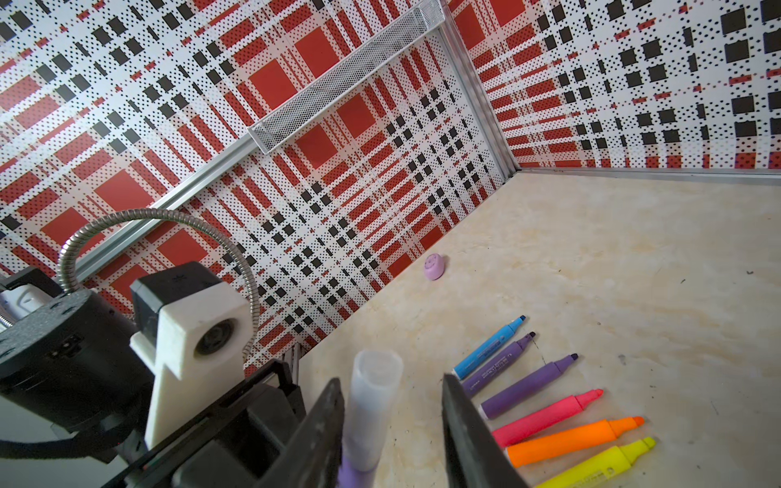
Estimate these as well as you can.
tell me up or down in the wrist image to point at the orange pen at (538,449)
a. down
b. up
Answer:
a. down
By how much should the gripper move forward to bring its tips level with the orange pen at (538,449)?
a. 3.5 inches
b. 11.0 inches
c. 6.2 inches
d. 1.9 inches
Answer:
a. 3.5 inches
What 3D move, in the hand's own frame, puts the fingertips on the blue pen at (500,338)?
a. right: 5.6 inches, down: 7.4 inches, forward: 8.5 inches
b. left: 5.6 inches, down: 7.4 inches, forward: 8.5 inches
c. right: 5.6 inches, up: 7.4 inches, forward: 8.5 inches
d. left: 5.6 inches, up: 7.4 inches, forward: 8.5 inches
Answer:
a. right: 5.6 inches, down: 7.4 inches, forward: 8.5 inches
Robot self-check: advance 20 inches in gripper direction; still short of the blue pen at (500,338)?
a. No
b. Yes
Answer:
a. No
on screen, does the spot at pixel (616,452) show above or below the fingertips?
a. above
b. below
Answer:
b. below
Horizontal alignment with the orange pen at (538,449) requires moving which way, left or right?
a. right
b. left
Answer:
a. right
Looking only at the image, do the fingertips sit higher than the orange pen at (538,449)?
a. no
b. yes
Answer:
b. yes
